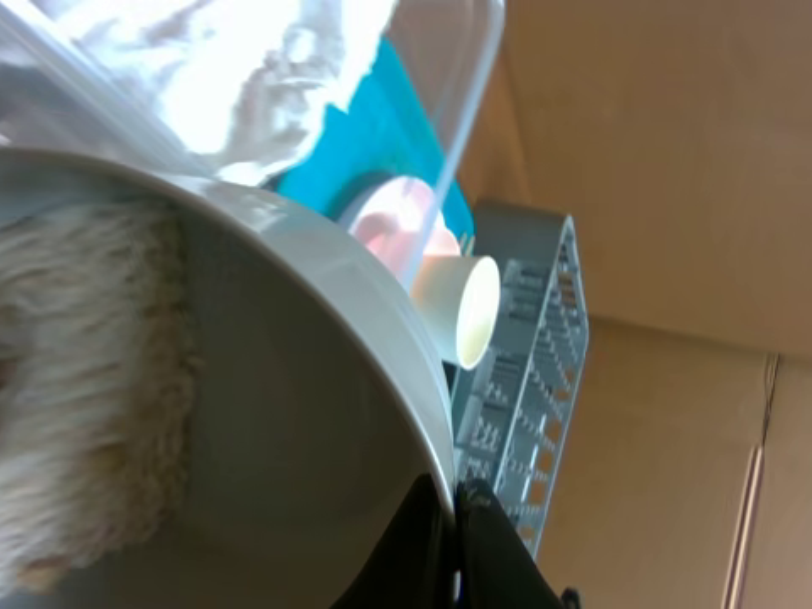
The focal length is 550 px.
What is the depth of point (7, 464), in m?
0.12
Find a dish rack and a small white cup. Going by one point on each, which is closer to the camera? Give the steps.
Dish rack: at (515, 396), depth ≈ 53.6 cm
Small white cup: at (455, 286), depth ≈ 34.5 cm
Compare the depths: 34.5 < 53.6
Closer to the camera: small white cup
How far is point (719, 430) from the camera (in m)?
1.13
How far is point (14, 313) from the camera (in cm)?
11.1
